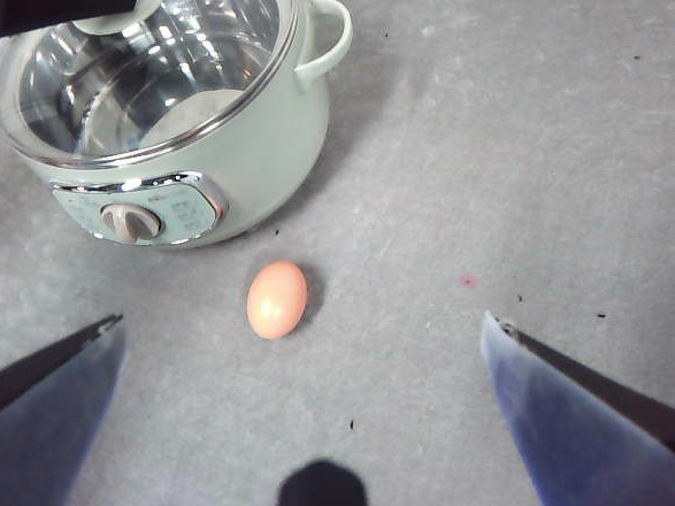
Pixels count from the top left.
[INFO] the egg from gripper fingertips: 24 centimeters
